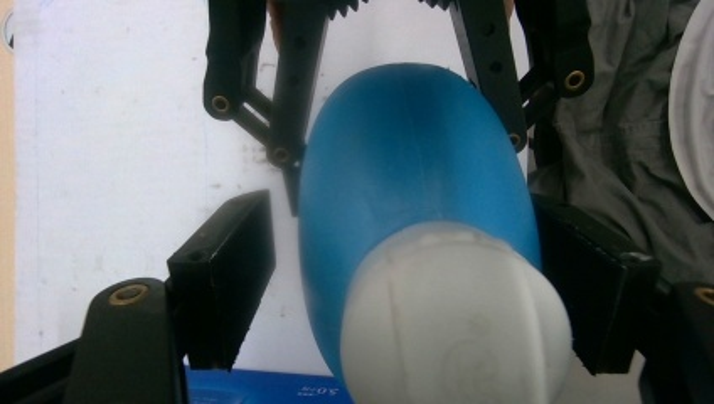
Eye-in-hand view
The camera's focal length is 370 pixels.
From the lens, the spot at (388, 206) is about 5.6 cm away.
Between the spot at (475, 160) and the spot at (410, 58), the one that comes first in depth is the spot at (475, 160).
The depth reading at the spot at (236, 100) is 8.5 cm.
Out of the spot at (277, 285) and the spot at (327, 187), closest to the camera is the spot at (327, 187).
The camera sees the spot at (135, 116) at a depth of 35.6 cm.
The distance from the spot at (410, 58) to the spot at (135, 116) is 27.1 cm.
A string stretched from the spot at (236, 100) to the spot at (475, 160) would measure 5.6 cm.
